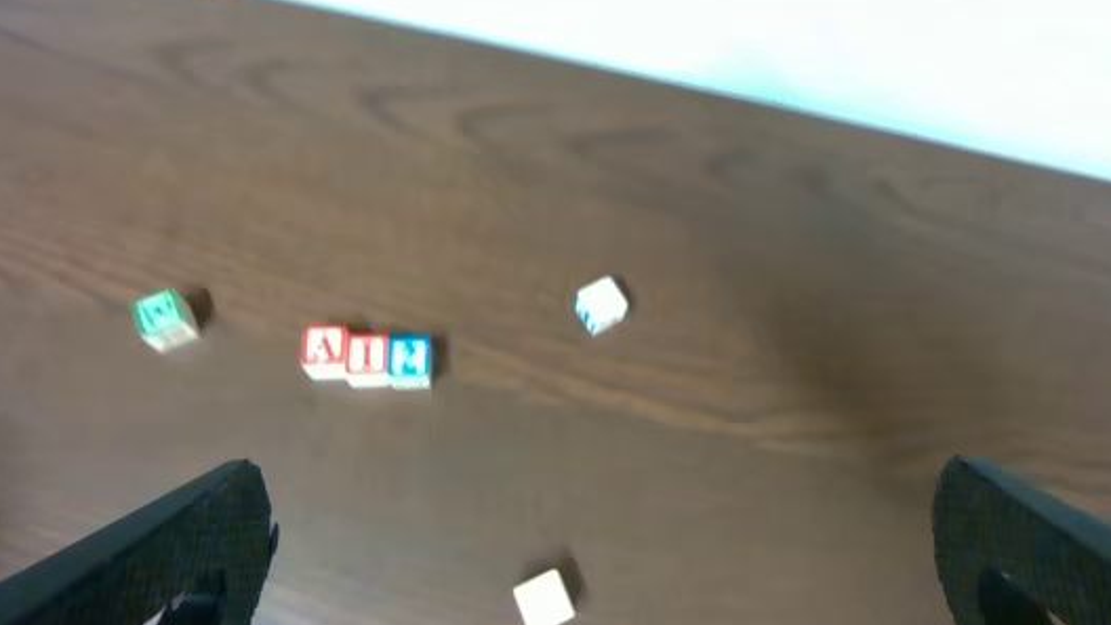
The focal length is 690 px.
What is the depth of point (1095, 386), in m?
0.589
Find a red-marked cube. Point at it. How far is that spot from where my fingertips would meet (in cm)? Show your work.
Where the fingertips would meet: at (589, 511), depth ≈ 9.5 cm
Red-marked cube: at (325, 348), depth ≈ 50.2 cm
Forward = object depth − fingertip depth = 50.2 − 9.5 = 40.7 cm
Right of the fingertips ≈ -19.6 cm
Down from the fingertips ≈ 3.0 cm
Distance = √(forward² + right² + down²) = √(40.7² + (-19.6)² + 3.0²) = 45.3 cm
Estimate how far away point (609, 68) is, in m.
0.699
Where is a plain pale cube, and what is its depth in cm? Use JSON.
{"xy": [543, 596], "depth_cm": 44.1}
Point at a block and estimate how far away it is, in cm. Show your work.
Position in the image: (165, 318)
Opposite edges: (155, 293), (174, 346)
Size in the image = √((174 − 155)² + (346 − 293)²) = 56 px
Real size ≈ 4.2 cm
Depth = focal length × real size ÷ size in the image = 690 × 4.2 ÷ 56 = 51.8 cm
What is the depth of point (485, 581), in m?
0.467
